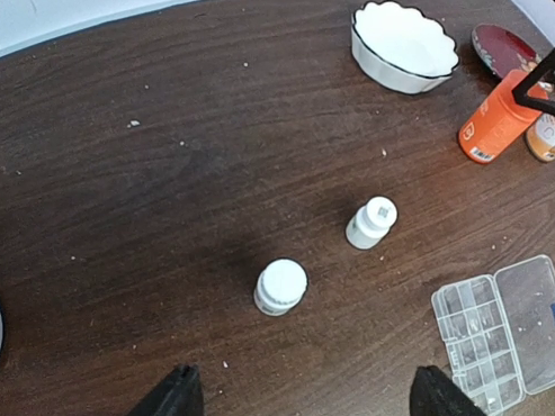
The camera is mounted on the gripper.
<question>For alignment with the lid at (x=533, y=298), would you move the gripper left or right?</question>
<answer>right</answer>
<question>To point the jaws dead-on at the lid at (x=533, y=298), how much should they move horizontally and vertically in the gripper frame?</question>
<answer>right: 23.6 cm, down: 15.4 cm</answer>
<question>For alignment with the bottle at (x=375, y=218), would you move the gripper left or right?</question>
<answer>right</answer>
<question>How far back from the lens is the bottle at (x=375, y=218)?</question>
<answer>about 28.7 cm</answer>
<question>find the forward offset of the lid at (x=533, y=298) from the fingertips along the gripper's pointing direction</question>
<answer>about 20.0 cm</answer>
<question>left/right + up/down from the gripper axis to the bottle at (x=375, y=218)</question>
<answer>right: 5.2 cm, down: 5.1 cm</answer>
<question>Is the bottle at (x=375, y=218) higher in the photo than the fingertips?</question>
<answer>yes</answer>
